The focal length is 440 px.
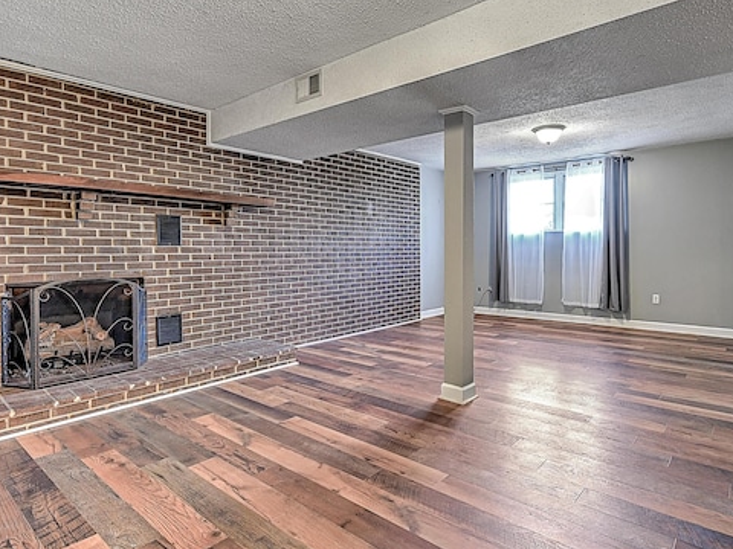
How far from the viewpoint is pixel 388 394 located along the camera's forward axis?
3297 millimetres

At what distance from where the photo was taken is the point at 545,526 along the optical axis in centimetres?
170

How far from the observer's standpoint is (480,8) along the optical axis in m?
2.18

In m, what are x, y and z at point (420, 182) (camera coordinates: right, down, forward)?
(0.84, -1.40, 6.57)

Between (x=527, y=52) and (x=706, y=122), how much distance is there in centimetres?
335

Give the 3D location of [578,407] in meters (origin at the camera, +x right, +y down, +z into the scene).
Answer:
(1.42, 0.89, 2.90)

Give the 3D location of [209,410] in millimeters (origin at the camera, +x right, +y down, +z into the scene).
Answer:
(-1023, 899, 3078)

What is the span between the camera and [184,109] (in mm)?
3953

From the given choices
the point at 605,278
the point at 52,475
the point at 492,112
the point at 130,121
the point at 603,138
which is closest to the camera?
the point at 52,475

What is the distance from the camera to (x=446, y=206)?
3065 mm

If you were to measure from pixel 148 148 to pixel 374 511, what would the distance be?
10.9ft

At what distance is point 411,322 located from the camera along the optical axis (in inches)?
248

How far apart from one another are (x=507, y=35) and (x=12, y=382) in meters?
3.76

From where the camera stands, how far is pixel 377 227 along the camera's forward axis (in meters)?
5.81

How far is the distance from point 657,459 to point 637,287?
410 cm

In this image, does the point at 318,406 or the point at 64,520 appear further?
the point at 318,406

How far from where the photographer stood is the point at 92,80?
3363mm

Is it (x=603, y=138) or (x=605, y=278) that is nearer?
(x=603, y=138)

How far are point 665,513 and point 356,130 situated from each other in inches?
124

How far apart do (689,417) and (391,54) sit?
2906 millimetres

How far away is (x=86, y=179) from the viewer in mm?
3235

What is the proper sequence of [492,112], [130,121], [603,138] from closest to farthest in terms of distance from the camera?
[492,112] → [130,121] → [603,138]
